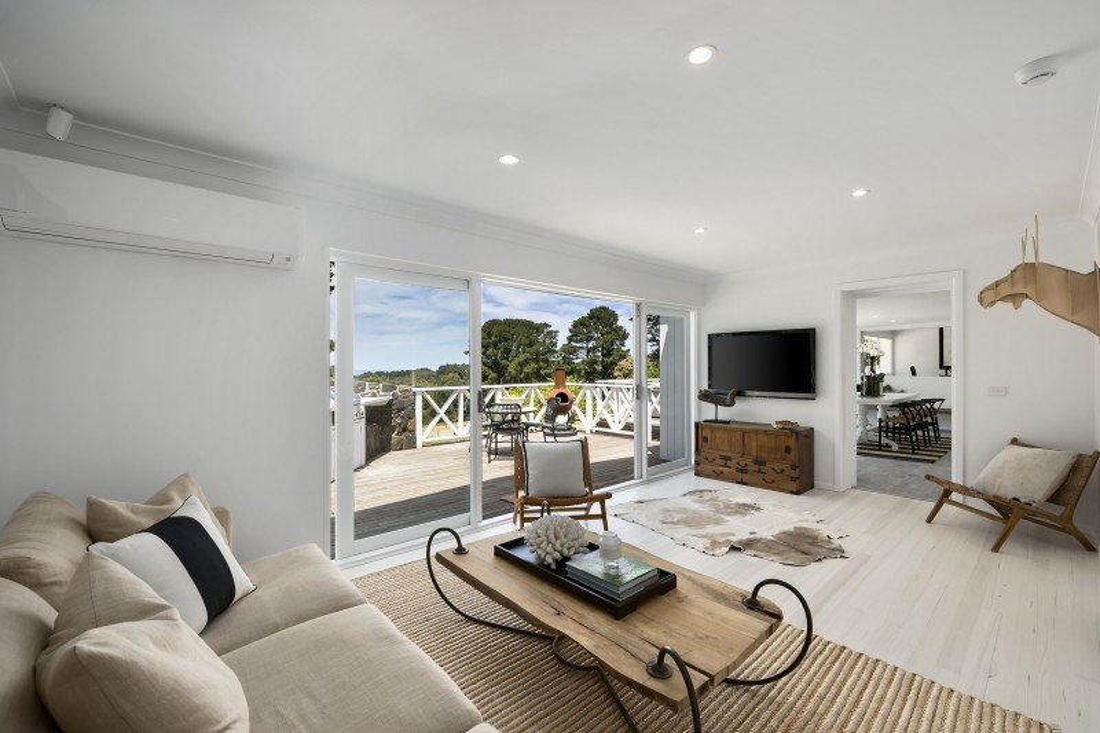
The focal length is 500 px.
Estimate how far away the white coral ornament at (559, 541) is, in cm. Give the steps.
Edges: (529, 551), (581, 524)
Actual size ≈ 26.8 cm
Size in the image = √((581 - 529)² + (551 - 524)²) = 59 px
Distance = focal length · actual size / size in the image = 500 · 26.8 / 59 = 227.1 cm
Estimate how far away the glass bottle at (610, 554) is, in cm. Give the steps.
Edges: (610, 530), (611, 573)
Actual size ≈ 17.9 cm
Size in the image = √((611 - 610)² + (573 - 530)²) = 43 px
Distance = focal length · actual size / size in the image = 500 · 17.9 / 43 = 208.1 cm
